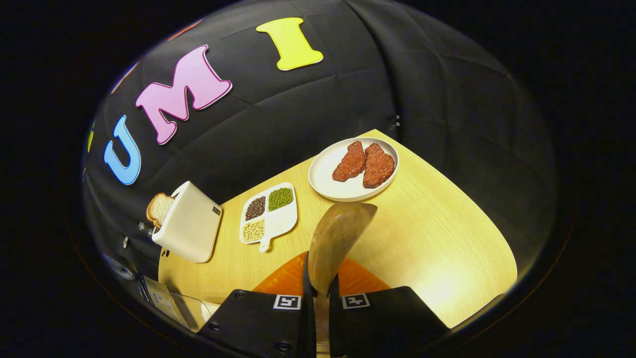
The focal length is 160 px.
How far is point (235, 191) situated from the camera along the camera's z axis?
56.0 cm

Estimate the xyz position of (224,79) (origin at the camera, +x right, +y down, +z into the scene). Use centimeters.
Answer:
(-29.1, -36.4, 31.9)

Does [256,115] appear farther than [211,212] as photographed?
Yes

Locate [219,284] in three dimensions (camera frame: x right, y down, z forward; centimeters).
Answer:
(-22.8, 26.5, 23.5)

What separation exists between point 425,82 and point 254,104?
622 millimetres

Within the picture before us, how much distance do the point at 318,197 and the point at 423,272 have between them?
0.252 metres

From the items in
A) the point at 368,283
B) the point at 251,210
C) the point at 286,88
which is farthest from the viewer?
the point at 286,88

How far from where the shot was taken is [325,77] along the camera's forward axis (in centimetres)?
42.7

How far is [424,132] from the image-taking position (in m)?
0.542

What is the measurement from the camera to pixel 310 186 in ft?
1.180

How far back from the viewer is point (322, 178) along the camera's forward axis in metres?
0.350

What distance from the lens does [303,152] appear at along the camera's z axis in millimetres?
574

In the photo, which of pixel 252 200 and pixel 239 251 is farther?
pixel 252 200

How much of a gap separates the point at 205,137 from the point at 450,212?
0.658 meters

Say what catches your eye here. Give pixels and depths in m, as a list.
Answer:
- plate [328, 183]: 0.329 m

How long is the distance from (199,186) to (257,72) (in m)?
0.507

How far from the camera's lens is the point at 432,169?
24.4 cm

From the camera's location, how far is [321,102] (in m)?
0.480
